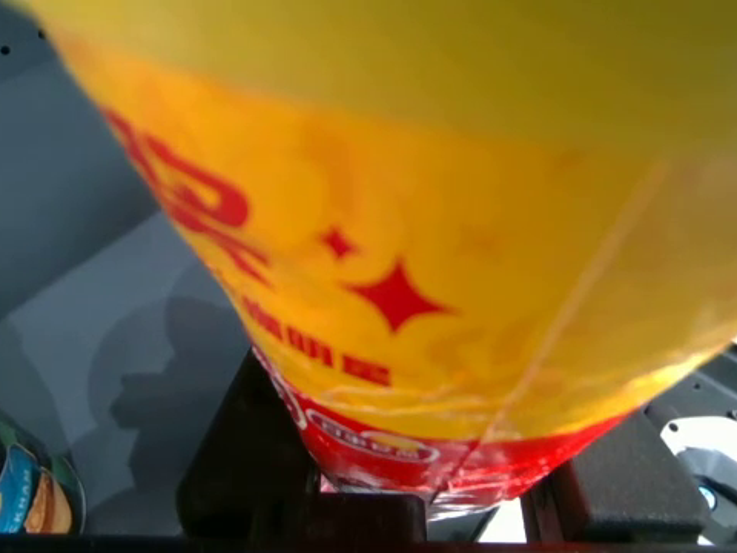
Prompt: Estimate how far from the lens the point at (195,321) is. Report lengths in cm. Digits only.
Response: 24.8

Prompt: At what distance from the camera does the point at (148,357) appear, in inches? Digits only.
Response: 9.3

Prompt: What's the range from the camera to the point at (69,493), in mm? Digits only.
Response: 187

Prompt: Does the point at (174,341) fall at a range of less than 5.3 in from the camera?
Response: no

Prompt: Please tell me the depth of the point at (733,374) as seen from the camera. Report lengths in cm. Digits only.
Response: 42.9

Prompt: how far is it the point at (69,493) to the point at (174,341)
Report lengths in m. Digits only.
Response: 0.077

